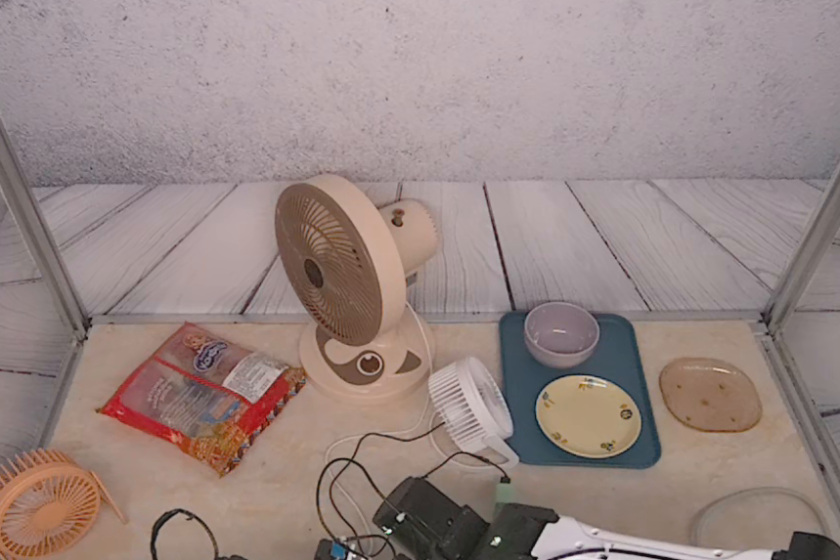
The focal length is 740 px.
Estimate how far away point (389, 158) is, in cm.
105.0
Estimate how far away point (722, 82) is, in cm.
96.6
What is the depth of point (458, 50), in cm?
93.6
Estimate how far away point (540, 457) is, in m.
1.028
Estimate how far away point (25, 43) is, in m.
0.923
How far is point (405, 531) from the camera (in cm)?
65.8
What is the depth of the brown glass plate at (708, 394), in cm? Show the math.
Actual span: about 14.6 cm
Edge pixels: (659, 394), (758, 394)
Span in pixels = 758 - 659 = 99 px
Distance = focal length * actual span / span in pixels = 740 * 14.6 / 99 = 109.1 cm
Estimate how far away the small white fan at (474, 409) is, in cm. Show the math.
Actual span: about 14.7 cm
Edge pixels: (450, 361), (498, 457)
Span in pixels = sqrt((498 - 450)^2 + (457 - 361)^2) = 107 px
Distance = focal length * actual span / span in pixels = 740 * 14.7 / 107 = 101.7 cm
